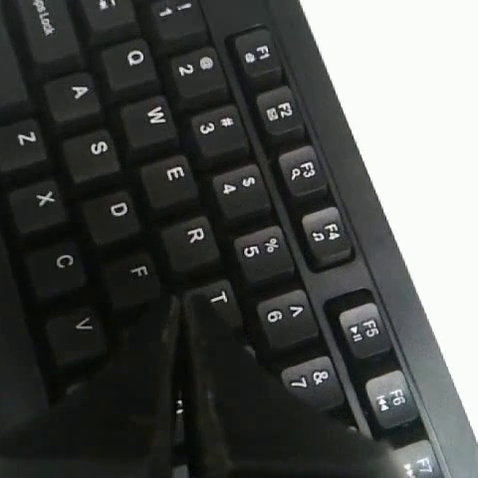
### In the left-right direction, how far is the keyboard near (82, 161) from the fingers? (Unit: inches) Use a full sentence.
I need to move sideways to line up with the keyboard near (82, 161), and the move is 1.1 inches to the left.

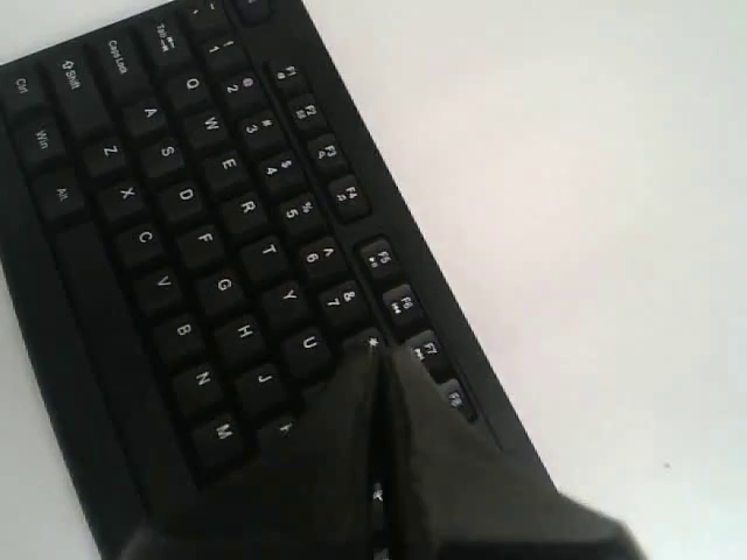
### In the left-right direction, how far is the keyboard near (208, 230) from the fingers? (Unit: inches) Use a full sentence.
I need to move sideways to line up with the keyboard near (208, 230), and the move is 2.4 inches to the left.

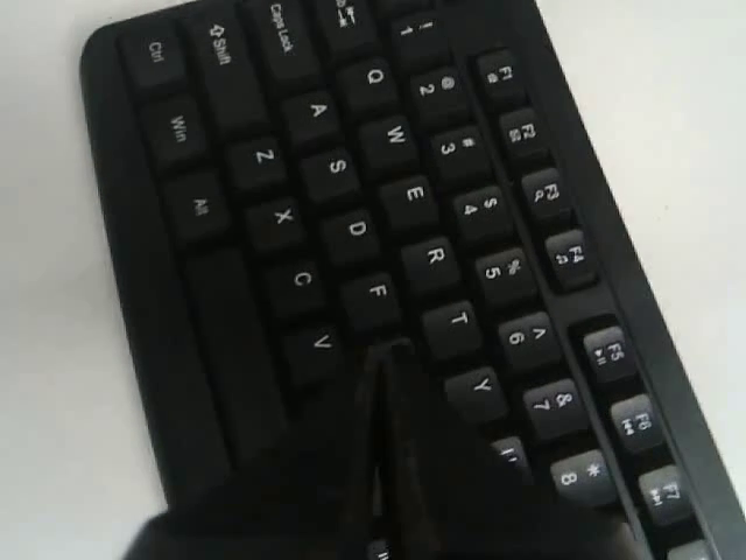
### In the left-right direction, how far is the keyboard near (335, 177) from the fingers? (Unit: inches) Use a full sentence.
I need to move sideways to line up with the keyboard near (335, 177), and the move is 0.4 inches to the left.

